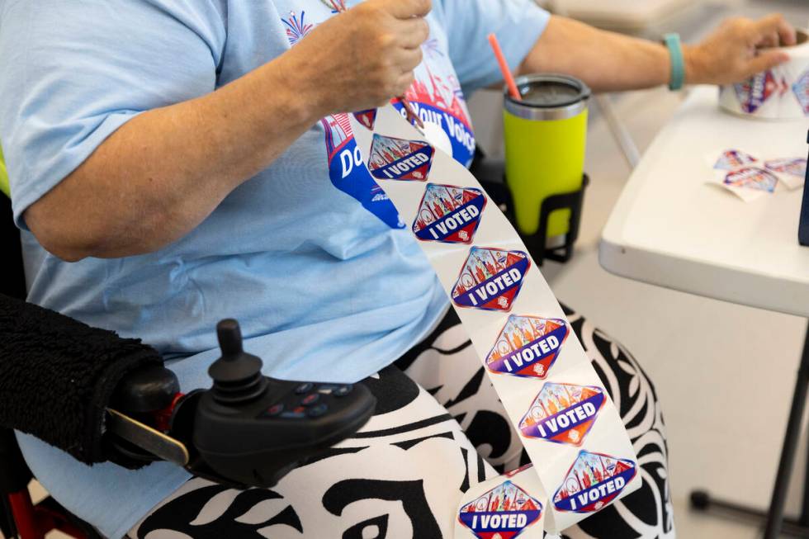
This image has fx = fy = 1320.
The real width of the green tumbler is roughly 0.08 m.
Between the green tumbler and the tumbler lid, the bigger item is the green tumbler.
